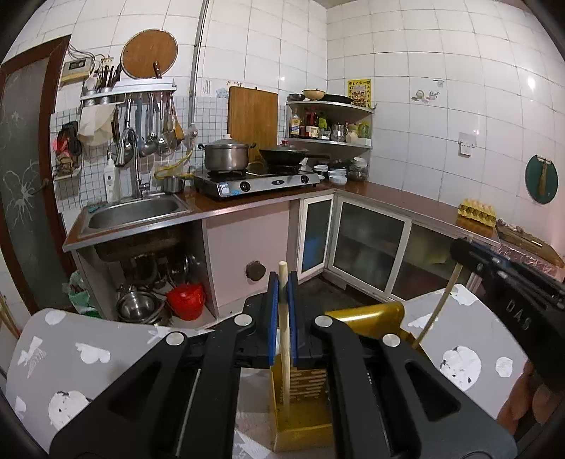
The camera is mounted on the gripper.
nearer to lens (pixel (180, 229) / pixel (408, 90))	pixel (180, 229)
pixel (430, 344) depth (from camera)	0.28 metres
farther item, pixel (428, 340) vs pixel (255, 63)	pixel (255, 63)
Distance (pixel (180, 229), pixel (408, 90))	1.88 metres
pixel (381, 99) observed depth	1.49 metres
pixel (291, 113) depth value	1.68 metres
line length pixel (381, 99) to pixel (428, 340)	1.85 metres
